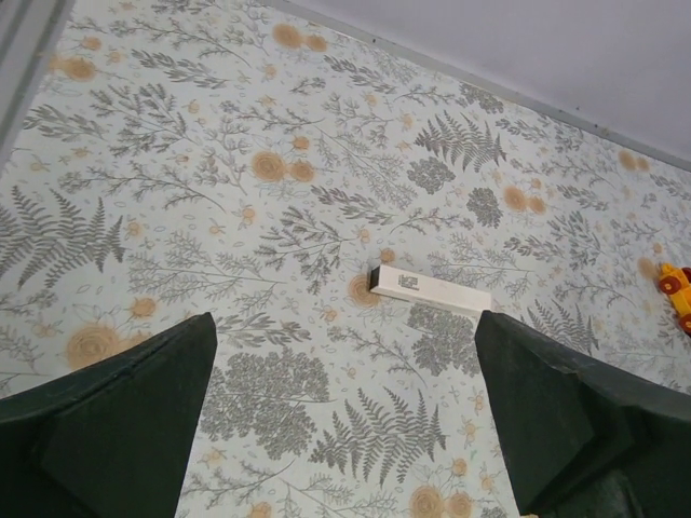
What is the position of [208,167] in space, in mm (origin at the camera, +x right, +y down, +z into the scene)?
(-151, -101, 518)

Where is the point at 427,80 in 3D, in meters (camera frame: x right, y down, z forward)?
(0.121, -0.265, 0.687)

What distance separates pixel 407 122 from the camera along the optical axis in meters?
0.645

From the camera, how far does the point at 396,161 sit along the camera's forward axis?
2.016ft

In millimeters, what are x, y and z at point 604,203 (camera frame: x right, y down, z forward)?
(419, -90, 741)

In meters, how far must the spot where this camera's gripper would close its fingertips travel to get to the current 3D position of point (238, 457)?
0.343

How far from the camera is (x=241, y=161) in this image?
53.3 centimetres

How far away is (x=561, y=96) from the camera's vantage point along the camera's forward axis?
76.6 centimetres

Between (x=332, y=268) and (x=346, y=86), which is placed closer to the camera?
(x=332, y=268)

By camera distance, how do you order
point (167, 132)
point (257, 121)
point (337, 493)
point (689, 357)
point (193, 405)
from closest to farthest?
point (193, 405) < point (337, 493) < point (167, 132) < point (257, 121) < point (689, 357)

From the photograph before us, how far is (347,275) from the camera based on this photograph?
20.99 inches

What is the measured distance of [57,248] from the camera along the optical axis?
437mm

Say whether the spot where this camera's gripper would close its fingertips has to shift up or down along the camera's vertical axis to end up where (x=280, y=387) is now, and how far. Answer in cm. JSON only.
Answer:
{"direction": "down", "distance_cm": 10.9}

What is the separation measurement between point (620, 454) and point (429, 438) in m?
0.467

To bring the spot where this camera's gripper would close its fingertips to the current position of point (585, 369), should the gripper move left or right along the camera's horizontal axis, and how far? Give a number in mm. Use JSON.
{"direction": "right", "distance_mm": 49}

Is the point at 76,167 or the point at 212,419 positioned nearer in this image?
the point at 212,419

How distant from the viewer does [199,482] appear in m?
0.414

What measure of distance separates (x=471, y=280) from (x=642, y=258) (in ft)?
1.135

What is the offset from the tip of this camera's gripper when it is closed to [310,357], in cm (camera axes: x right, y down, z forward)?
(-3.7, 8.3, 33.8)

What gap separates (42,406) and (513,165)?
70.8 centimetres

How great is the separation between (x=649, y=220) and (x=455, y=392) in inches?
19.83

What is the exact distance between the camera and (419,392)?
1.700ft

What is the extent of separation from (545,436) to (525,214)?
620 millimetres

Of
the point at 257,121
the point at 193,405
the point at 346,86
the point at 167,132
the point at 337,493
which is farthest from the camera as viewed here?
the point at 346,86

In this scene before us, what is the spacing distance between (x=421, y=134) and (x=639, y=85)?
0.387 meters

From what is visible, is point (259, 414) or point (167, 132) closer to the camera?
point (259, 414)

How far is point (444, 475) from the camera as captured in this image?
49.7 centimetres
